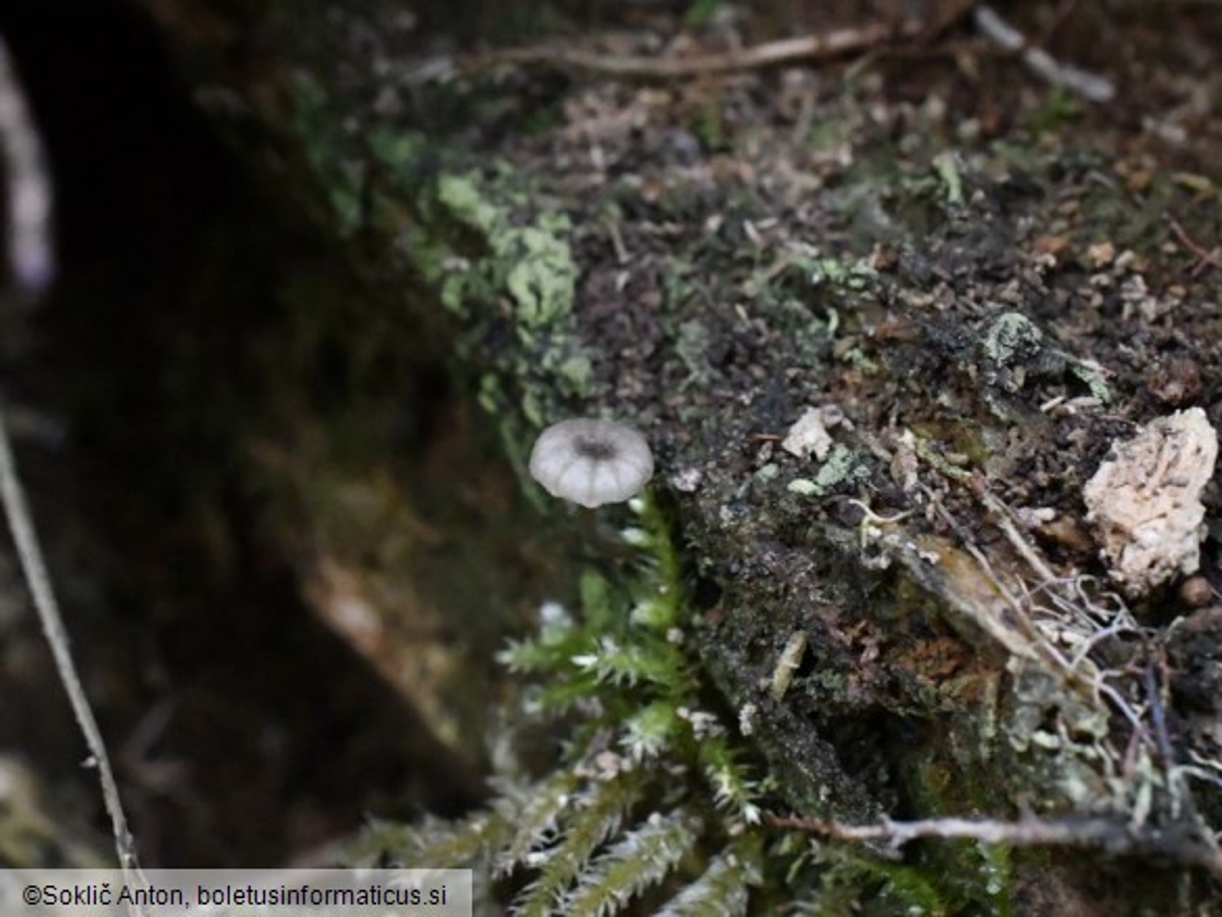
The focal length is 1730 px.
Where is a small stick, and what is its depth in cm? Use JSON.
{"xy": [696, 61], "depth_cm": 15.4}
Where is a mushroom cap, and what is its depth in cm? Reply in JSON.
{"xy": [592, 462], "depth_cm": 12.4}
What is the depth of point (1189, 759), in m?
0.11
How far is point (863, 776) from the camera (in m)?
0.12
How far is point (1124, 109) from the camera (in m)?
0.15
